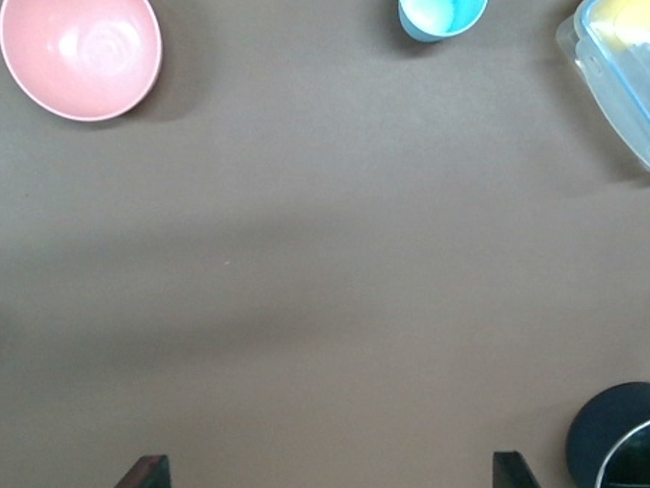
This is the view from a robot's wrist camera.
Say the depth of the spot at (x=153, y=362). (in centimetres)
59.1 centimetres

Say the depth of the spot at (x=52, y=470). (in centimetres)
61.4 centimetres

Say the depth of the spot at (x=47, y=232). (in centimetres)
56.9 centimetres

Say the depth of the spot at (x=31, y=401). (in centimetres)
60.1 centimetres

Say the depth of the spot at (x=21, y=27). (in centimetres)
49.9 centimetres

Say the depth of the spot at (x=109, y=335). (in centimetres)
58.6 centimetres

